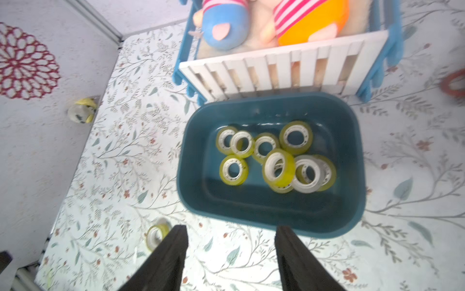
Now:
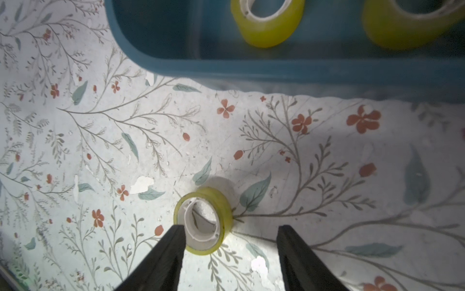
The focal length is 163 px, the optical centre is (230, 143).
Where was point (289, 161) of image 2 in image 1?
[247, 238]
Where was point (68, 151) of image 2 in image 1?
[132, 231]
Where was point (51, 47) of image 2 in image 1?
[127, 169]
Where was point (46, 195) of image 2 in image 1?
[113, 261]
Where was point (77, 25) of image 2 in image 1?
[144, 159]
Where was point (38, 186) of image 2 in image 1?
[108, 254]
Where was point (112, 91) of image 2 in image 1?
[162, 197]
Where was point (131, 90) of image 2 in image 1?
[172, 198]
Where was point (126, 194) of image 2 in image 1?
hidden
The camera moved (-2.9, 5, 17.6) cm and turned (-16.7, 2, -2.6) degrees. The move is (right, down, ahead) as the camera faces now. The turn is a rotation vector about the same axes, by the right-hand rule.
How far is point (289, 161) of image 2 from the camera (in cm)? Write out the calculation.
Match in image 1: (247, 238)
Lens distortion: small, but non-square pixels can throw off triangulation
Depth by eye ≈ 11.7 cm
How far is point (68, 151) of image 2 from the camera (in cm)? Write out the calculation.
Match in image 1: (132, 231)
Lens distortion: small, but non-square pixels can throw off triangulation
Depth by eye ≈ 20.0 cm
